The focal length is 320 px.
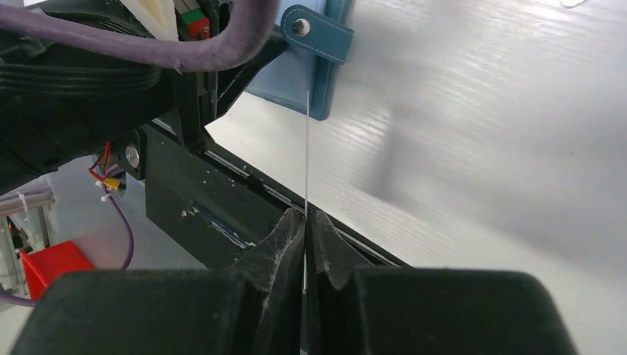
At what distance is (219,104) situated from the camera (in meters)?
0.197

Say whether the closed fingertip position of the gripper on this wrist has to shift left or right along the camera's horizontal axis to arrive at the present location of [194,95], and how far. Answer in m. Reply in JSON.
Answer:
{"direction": "left", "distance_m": 0.049}

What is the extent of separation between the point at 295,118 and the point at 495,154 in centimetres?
13.8

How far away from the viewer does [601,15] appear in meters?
0.137

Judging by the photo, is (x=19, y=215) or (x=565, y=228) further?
(x=19, y=215)

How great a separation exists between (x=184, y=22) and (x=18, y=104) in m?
0.064

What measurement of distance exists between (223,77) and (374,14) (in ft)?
0.321

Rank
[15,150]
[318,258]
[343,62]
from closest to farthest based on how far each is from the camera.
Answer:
[318,258] < [15,150] < [343,62]

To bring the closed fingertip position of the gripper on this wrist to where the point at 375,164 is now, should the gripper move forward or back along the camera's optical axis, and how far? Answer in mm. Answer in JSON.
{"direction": "forward", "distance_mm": 68}

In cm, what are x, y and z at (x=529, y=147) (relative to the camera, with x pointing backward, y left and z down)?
(-16.4, -11.4, -1.5)

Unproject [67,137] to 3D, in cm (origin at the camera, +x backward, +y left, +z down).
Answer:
(-12.0, 9.3, -1.5)

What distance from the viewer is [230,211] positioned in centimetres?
32.4

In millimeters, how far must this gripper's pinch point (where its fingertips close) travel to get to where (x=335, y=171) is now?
94

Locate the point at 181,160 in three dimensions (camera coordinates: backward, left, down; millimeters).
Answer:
(-352, 143, -17)

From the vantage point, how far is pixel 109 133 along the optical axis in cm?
13.1

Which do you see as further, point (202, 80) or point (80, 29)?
point (202, 80)

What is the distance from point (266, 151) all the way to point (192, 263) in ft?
0.687

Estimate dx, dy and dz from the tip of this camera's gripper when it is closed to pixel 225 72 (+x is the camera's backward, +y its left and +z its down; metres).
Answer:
(-0.027, 0.045, -0.076)

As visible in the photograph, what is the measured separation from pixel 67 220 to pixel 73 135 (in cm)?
68.2

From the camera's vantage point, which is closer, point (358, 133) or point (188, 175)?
point (358, 133)

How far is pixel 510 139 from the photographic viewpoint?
168 mm

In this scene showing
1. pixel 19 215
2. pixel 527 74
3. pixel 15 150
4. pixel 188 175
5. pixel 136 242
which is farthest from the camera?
pixel 19 215

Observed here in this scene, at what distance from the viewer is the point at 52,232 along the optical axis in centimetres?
74.9

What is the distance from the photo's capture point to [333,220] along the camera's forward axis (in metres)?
0.251

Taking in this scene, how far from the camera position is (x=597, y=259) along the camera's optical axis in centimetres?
16.0

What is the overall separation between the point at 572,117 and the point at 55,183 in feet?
2.643

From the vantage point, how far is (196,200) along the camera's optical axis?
35.5 centimetres
